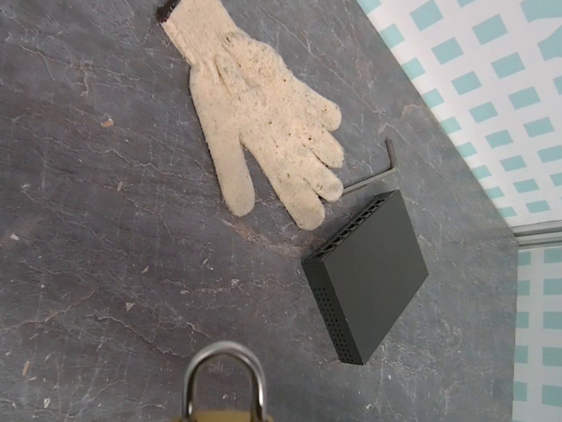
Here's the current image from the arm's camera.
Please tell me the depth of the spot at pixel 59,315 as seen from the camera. 20.2 centimeters
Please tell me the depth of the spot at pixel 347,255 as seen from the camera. 36.7 centimeters
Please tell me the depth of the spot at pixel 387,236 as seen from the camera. 42.0 centimeters
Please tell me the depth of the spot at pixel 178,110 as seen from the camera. 28.7 centimeters
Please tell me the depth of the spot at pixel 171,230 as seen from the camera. 26.5 centimeters
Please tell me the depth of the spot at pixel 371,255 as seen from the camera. 39.4 centimeters
